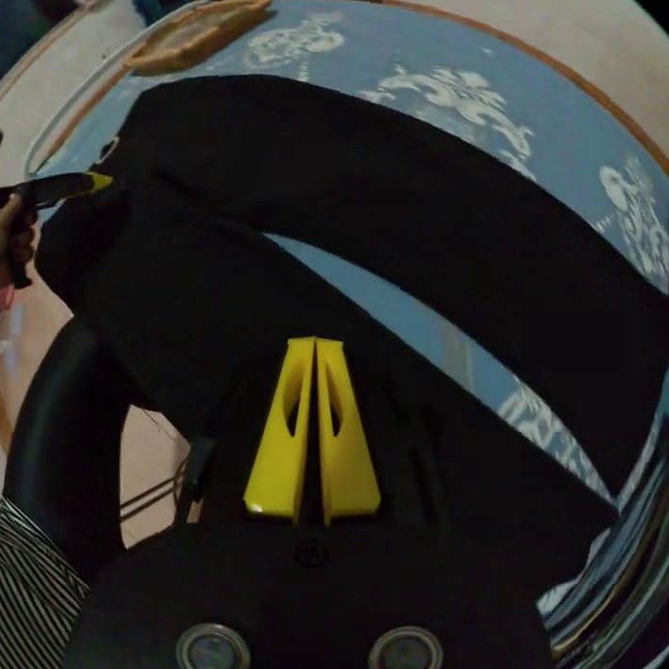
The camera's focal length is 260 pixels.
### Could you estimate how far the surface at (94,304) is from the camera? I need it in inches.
11.1 inches.

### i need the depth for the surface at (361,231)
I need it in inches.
10.6 inches.

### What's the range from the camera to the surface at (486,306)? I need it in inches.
9.8 inches.

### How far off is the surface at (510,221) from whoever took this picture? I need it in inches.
10.2 inches.

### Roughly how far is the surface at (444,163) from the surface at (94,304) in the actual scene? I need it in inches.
20.0 inches.

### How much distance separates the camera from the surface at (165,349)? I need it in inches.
10.3 inches.

